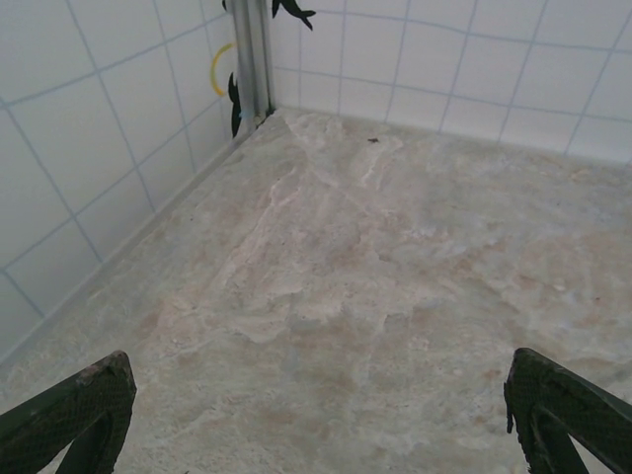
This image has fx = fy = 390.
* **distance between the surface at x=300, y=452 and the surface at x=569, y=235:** 30 centimeters
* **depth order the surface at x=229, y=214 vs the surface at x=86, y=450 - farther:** the surface at x=229, y=214
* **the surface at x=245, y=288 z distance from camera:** 31 centimeters
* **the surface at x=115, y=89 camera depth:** 35 centimeters
